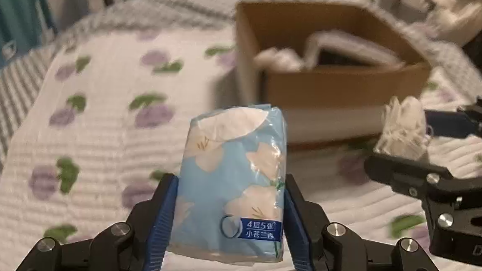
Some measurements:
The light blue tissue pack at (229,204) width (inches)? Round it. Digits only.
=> 2
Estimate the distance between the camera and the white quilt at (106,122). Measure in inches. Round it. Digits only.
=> 12
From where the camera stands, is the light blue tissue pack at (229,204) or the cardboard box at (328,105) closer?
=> light blue tissue pack
